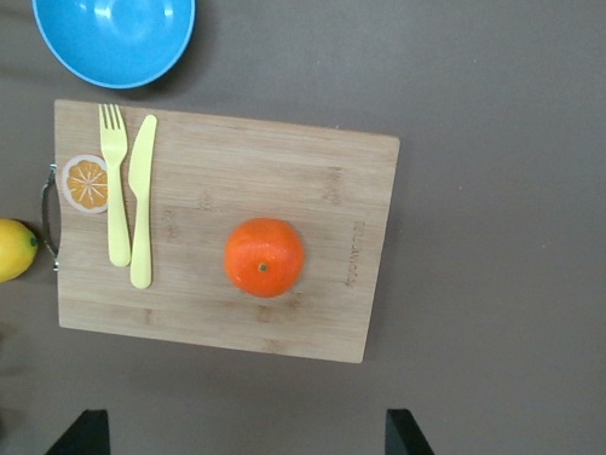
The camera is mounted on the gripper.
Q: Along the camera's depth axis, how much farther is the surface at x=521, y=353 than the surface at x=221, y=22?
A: Around 7.5 cm deeper.
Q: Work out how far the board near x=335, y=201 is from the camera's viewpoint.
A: I'd say 45.7 cm.
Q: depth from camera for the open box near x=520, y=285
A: I don't see any open box in this image.
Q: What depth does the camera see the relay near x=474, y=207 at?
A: I can't find the relay in this picture.
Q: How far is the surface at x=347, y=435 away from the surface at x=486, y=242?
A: Roughly 26.1 cm in a straight line.
